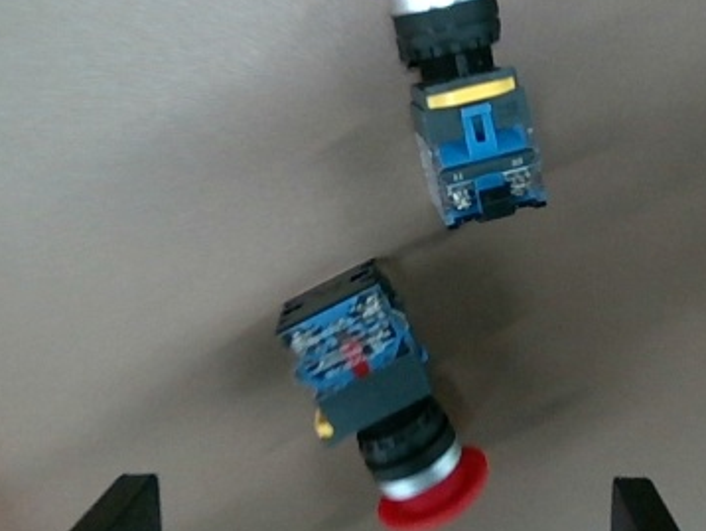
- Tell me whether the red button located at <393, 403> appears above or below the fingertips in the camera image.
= above
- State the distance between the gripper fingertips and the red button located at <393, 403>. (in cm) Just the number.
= 6.0
